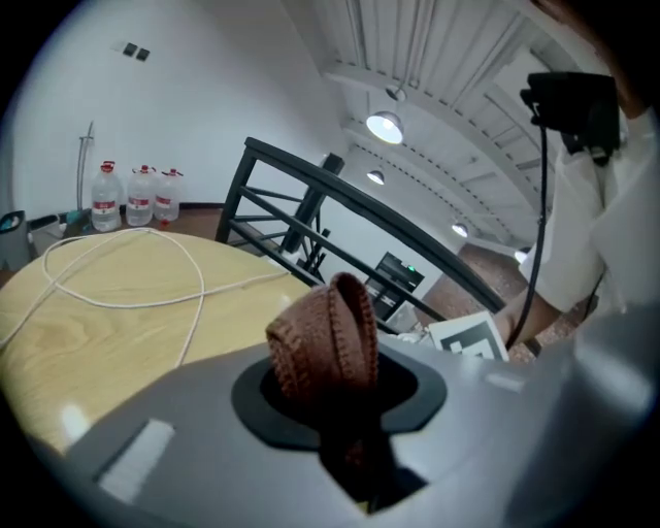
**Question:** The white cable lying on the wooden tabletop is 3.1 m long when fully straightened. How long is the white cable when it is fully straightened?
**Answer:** The white cable is 3.1 m long when fully straightened.

**Question:** The brown cloth at column 325, row 335 closer than 4.2 cm to the lens?
**Answer:** no

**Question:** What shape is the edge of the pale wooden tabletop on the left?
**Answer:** The edge of the wooden tabletop is curved.

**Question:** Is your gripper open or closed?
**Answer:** I can't tell from this view

**Question:** When you look at this photo, can you tell me which of the two, the point at column 425, row 292 or the point at column 281, row 227, is positioned farther away from the camera that took it?
**Answer:** the point at column 425, row 292

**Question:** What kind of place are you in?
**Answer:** You are in an indoor room with white walls, hanging lamps and a ribbed ceiling.

